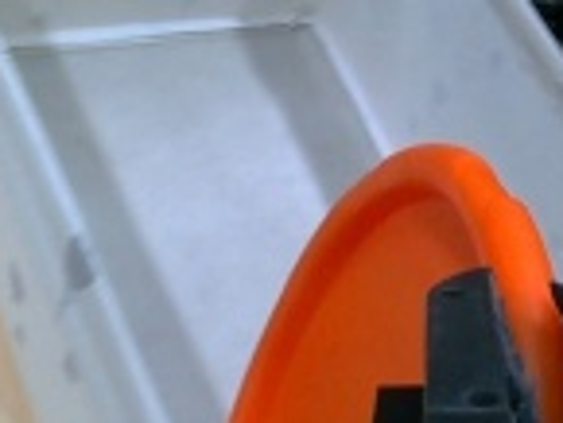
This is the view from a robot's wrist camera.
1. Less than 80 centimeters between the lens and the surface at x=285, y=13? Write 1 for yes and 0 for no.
1
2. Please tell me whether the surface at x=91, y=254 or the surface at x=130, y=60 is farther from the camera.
The surface at x=130, y=60, by depth.
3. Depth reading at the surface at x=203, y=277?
Estimated at 52.2 centimeters.
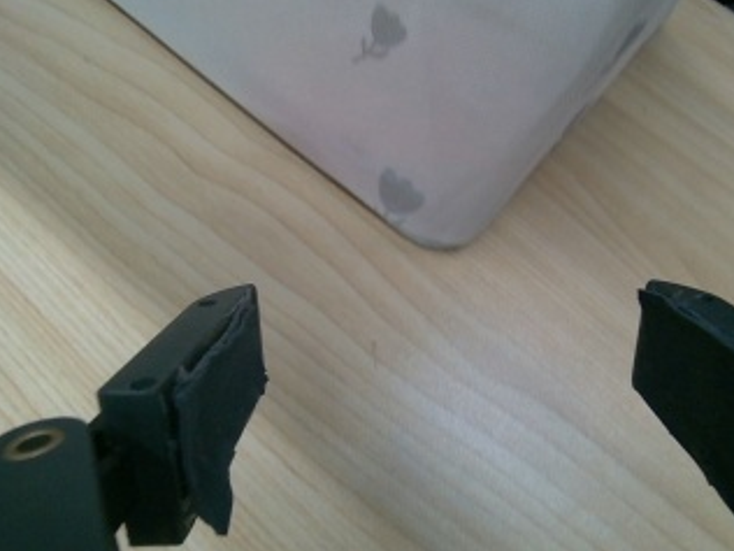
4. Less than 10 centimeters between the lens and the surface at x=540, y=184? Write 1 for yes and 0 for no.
0
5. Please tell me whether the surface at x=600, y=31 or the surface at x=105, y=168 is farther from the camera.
The surface at x=105, y=168, by depth.
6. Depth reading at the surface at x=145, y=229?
Estimated at 18.5 centimeters.
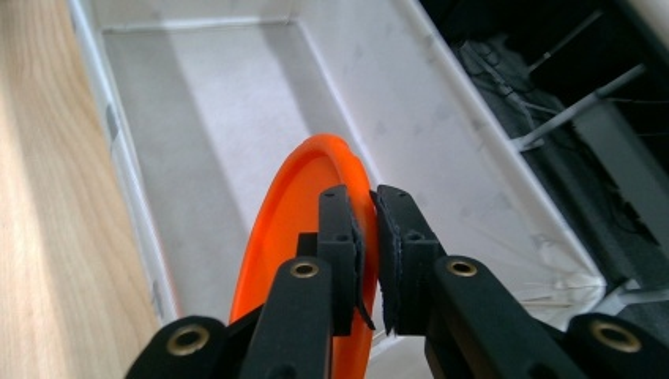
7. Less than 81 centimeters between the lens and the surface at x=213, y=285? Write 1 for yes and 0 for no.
1
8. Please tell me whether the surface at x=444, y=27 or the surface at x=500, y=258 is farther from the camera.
The surface at x=444, y=27, by depth.
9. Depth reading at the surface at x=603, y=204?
Estimated at 167.8 centimeters.
